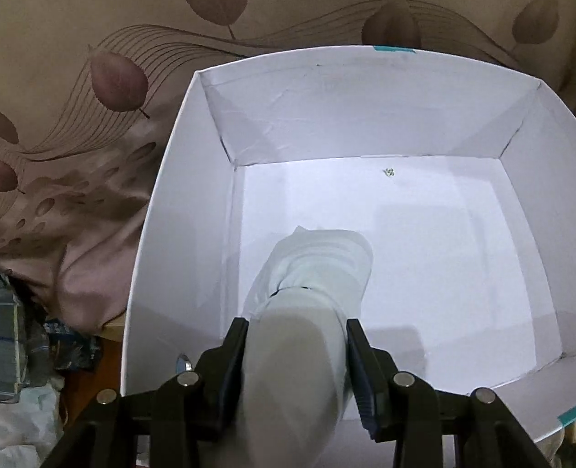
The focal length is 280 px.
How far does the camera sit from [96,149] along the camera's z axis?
28.8cm

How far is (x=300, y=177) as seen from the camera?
0.243 metres

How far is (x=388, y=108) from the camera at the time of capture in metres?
0.201

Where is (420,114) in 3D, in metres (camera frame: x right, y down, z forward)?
(0.111, -0.102, 0.202)

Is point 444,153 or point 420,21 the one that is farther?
point 444,153

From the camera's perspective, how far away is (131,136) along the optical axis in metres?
0.307

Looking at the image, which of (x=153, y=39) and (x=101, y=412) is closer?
(x=101, y=412)

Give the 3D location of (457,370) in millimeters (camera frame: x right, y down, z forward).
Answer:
(119, 95, 154)

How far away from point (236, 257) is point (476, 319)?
0.628 feet

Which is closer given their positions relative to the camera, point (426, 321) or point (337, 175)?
point (426, 321)

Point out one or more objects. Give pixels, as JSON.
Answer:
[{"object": "open white box", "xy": [172, 227]}]

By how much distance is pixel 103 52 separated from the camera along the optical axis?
19.4cm

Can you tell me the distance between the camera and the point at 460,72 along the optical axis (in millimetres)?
163

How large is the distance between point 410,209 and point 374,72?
114 mm

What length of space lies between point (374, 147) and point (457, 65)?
4.28 inches

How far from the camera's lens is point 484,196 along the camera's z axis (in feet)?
0.692

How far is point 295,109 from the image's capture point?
8.09 inches

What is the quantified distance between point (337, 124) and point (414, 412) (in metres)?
0.211
